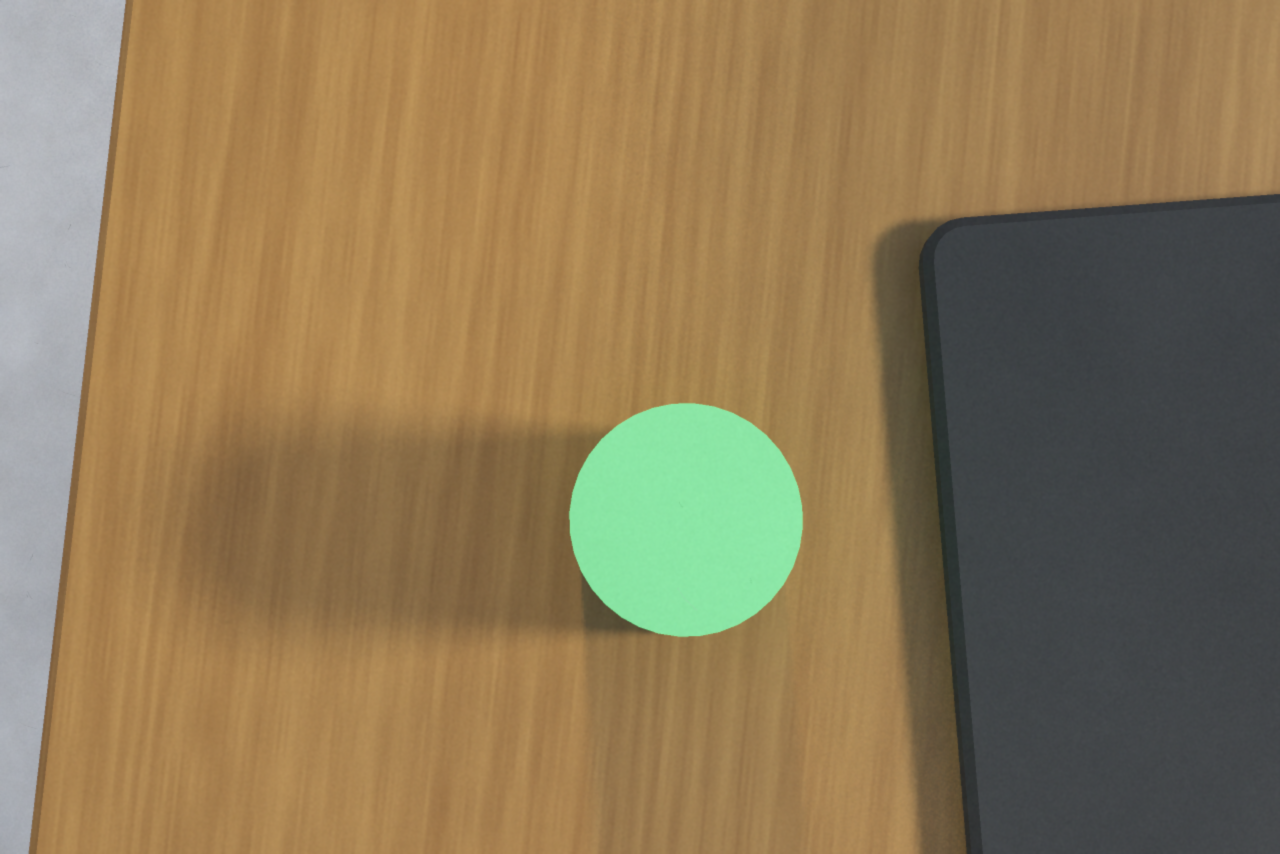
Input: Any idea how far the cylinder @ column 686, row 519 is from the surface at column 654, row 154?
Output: 107 millimeters.
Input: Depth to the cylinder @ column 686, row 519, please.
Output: 471 millimeters.
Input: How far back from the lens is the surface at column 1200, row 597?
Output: 533 millimeters.
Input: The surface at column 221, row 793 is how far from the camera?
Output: 542 millimeters.
